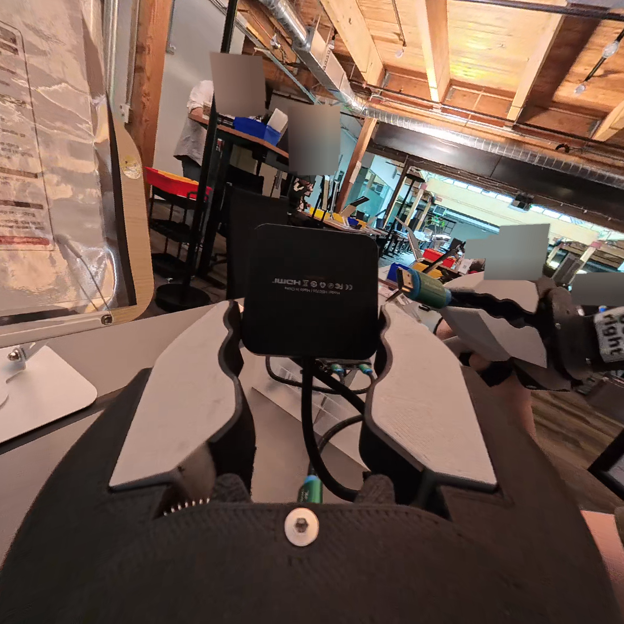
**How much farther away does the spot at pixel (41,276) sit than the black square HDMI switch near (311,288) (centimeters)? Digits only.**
15

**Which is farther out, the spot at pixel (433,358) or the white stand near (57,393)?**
white stand near (57,393)

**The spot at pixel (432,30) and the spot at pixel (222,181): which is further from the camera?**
spot at pixel (432,30)

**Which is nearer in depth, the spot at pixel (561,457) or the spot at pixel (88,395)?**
spot at pixel (88,395)

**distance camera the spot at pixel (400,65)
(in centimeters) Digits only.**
520

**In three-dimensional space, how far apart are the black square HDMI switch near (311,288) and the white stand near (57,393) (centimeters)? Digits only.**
43

